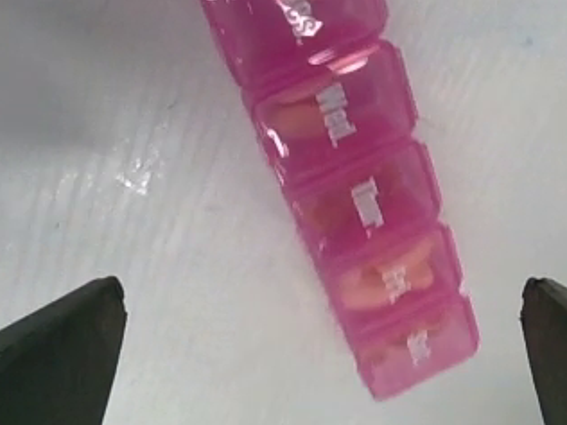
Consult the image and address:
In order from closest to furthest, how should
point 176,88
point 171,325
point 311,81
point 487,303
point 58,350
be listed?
point 58,350 < point 311,81 < point 176,88 < point 171,325 < point 487,303

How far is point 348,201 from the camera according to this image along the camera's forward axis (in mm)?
175

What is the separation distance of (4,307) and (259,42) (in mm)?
102

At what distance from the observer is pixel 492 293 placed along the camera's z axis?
0.775 ft

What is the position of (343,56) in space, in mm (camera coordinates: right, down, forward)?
(13, -34, 155)

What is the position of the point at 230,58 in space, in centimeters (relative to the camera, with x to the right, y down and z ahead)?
(-1.2, -3.3, 15.4)

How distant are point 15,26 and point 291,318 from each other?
0.371ft

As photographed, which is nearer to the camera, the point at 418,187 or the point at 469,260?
the point at 418,187

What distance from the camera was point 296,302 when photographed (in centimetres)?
21.7

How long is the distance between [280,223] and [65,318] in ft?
0.297

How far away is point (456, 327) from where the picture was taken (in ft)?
0.676

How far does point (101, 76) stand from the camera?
172 millimetres

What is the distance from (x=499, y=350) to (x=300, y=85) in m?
0.141

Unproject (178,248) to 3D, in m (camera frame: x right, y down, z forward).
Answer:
(-0.030, 0.010, 0.198)

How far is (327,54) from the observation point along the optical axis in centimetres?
15.4

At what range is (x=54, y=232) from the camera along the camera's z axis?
0.187 metres

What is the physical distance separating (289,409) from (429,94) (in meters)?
0.114

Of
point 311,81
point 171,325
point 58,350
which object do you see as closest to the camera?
point 58,350

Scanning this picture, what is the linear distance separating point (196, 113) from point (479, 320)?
124mm

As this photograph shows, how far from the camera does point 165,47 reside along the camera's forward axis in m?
0.173

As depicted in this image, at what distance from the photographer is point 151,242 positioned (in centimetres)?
19.6

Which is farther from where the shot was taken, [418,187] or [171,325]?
[171,325]
